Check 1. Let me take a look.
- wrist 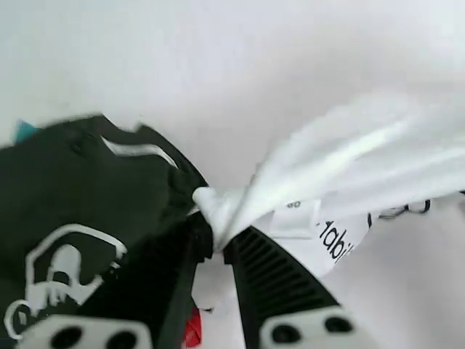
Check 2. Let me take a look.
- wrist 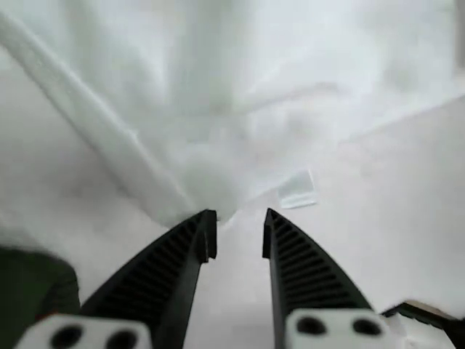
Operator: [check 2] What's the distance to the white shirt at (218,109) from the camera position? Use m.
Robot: Its depth is about 0.123 meters.
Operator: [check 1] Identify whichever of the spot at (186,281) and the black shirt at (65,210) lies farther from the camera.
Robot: That would be the black shirt at (65,210).
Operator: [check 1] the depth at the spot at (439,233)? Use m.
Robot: Maybe 0.273 meters.
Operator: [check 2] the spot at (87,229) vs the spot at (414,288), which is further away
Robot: The spot at (414,288), it's more distant.
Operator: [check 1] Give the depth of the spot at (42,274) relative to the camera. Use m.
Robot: About 0.258 meters.
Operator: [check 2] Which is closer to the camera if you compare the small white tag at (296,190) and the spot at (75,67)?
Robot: The spot at (75,67) is closest.
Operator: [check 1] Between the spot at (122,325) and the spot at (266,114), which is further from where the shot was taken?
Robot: The spot at (266,114) is further away.
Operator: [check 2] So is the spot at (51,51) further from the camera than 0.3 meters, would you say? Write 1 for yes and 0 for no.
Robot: 0
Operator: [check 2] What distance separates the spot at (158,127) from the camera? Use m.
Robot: I'd say 0.125 meters.
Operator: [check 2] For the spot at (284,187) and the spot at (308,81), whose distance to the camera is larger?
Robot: The spot at (284,187) is the more distant one.
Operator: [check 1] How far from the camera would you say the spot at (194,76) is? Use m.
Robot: The spot at (194,76) sits about 0.309 meters away.
